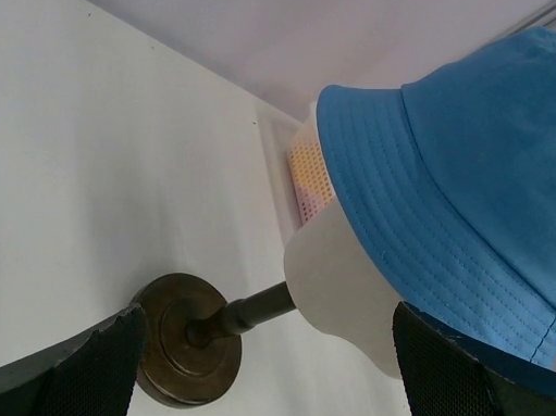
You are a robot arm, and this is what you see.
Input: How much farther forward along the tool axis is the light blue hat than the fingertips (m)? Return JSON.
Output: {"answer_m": 0.098}
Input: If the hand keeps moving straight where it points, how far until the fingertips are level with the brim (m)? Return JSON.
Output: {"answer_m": 0.073}
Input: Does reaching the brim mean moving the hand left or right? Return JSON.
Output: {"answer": "right"}
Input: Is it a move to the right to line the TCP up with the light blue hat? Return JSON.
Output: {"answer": true}
